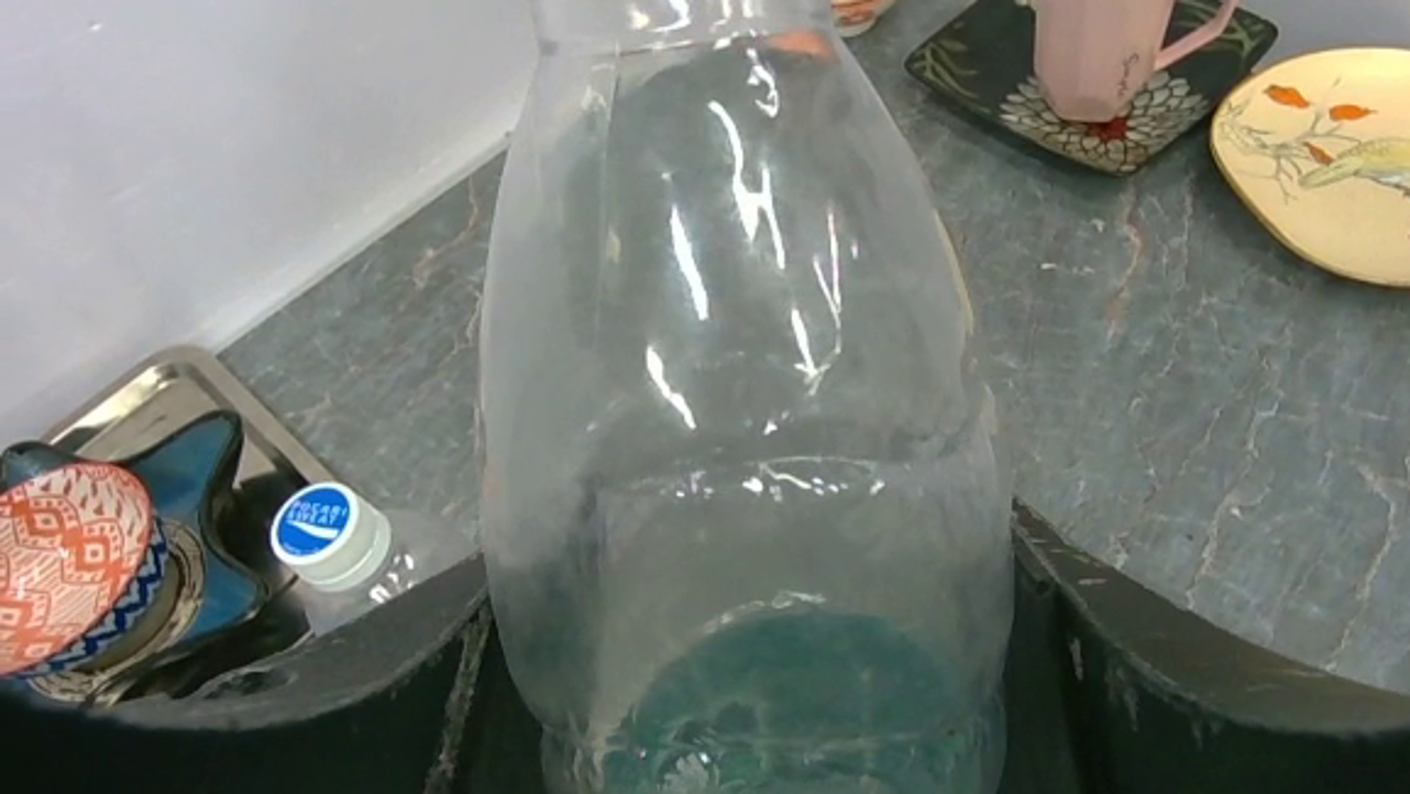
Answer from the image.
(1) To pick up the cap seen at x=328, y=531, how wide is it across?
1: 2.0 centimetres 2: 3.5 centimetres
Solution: 2
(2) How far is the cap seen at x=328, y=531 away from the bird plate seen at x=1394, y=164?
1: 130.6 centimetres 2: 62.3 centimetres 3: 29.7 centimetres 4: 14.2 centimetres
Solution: 2
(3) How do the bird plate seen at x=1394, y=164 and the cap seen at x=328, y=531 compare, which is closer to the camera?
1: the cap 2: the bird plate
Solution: 1
